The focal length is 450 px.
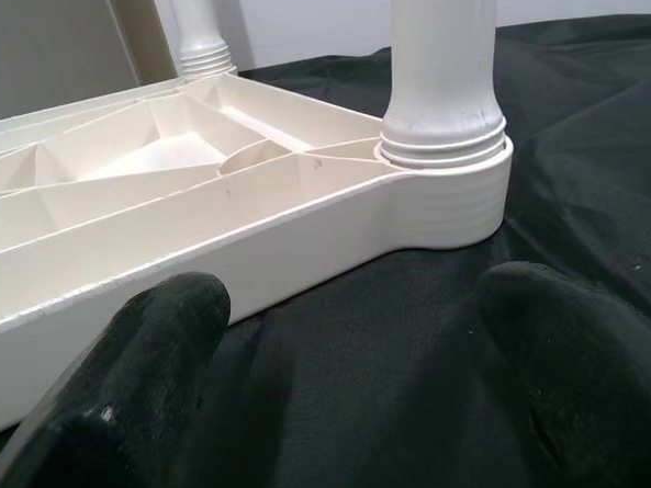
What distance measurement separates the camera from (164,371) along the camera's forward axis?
0.067 m

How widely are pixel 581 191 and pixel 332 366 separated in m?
0.135

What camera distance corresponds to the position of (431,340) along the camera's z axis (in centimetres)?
13.8

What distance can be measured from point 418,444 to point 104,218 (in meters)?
0.129

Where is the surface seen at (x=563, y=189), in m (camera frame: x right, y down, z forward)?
(0.104, -0.024, 0.195)

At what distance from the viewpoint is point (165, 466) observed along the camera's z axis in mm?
65

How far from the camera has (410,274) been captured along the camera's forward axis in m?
0.167

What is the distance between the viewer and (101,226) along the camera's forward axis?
6.31 inches

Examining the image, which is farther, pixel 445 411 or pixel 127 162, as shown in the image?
pixel 127 162

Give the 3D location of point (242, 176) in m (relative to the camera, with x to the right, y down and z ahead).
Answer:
(-0.034, -0.028, 0.181)

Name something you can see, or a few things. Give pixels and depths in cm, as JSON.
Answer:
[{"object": "corner socket", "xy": [444, 124], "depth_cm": 15.6}]

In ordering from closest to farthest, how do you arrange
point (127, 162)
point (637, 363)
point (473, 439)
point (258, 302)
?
point (637, 363) → point (473, 439) → point (258, 302) → point (127, 162)

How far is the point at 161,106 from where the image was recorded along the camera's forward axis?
0.354m

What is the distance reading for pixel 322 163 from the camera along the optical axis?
188mm

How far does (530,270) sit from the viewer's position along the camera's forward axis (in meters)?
0.091

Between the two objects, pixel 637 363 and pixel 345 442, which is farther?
pixel 345 442

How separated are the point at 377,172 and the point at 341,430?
96mm
